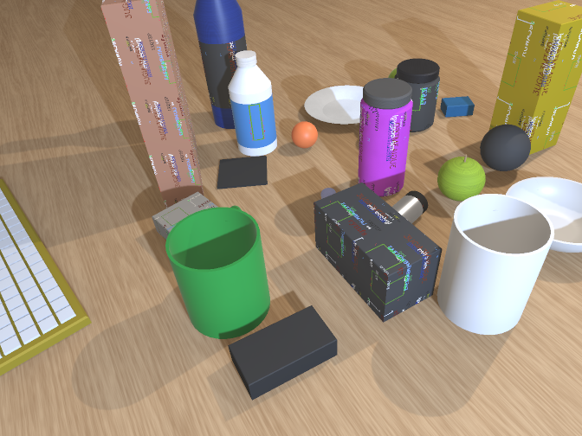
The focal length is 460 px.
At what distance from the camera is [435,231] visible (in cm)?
58.4

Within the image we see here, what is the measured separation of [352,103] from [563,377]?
57.5cm

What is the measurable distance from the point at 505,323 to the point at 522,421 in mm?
93

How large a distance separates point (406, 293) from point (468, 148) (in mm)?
348

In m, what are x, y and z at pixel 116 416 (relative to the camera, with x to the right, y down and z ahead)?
(-0.161, 0.184, 0.429)

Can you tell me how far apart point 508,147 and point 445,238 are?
0.168 m

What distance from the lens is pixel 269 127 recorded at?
0.724 metres

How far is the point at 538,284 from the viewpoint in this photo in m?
0.509

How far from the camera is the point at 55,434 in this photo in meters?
0.420

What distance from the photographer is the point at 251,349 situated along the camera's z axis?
1.445 feet

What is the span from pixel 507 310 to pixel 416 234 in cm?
11.3

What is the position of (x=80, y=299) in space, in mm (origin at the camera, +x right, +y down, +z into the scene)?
(-245, 95, 540)

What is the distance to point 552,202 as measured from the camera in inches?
23.41

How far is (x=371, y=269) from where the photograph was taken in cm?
46.4

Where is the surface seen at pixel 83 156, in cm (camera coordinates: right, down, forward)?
(-34.9, -10.4, 78.1)

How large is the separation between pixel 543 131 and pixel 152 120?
554 mm

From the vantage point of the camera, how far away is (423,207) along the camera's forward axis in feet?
1.931

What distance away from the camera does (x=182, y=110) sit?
56.9 centimetres
